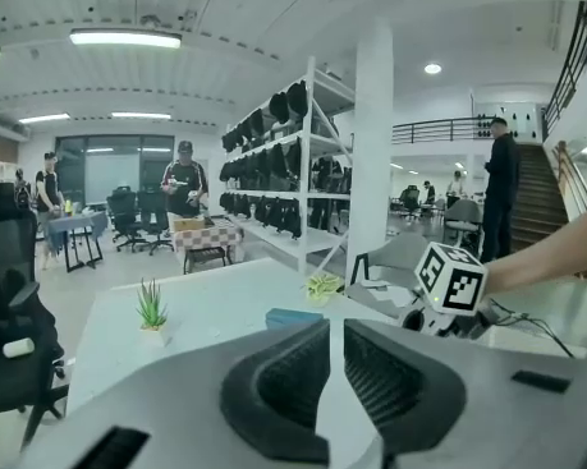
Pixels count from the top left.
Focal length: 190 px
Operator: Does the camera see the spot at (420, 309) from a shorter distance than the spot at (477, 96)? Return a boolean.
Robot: True
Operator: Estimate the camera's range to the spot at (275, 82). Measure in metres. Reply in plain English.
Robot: From the viewpoint of this photo, the spot at (275, 82) is 2.73 m away.
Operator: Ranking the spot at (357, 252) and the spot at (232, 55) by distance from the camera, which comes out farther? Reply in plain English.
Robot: Between the spot at (357, 252) and the spot at (232, 55), the object deeper in the scene is the spot at (232, 55).
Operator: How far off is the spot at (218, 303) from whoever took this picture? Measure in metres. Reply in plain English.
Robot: Seen from the camera, the spot at (218, 303) lies at a depth of 0.50 m.
